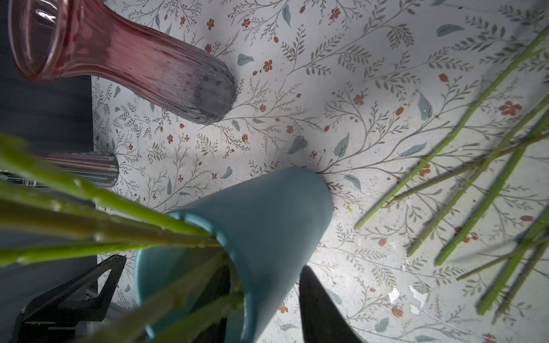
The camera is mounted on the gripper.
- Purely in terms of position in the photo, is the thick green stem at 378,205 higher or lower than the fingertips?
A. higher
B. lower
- A
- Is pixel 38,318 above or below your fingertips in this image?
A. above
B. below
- B
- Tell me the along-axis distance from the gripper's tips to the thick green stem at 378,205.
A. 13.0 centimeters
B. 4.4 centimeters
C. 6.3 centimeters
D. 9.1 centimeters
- A
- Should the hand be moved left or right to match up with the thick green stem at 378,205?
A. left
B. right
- B
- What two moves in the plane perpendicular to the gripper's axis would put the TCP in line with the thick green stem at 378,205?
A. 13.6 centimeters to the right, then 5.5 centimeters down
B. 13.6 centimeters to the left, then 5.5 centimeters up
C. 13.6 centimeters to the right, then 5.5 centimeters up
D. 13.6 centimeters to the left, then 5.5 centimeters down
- A
